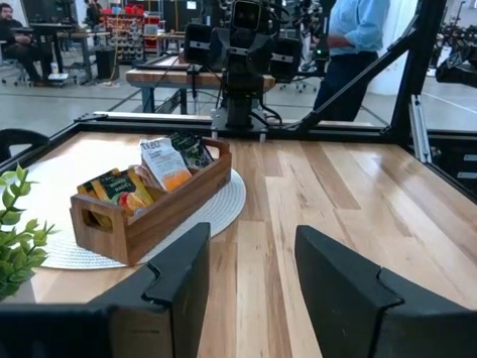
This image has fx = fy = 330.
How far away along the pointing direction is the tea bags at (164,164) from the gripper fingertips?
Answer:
11.8 inches
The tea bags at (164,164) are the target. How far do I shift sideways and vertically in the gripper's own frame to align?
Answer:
left by 3.7 inches; down by 2.5 inches
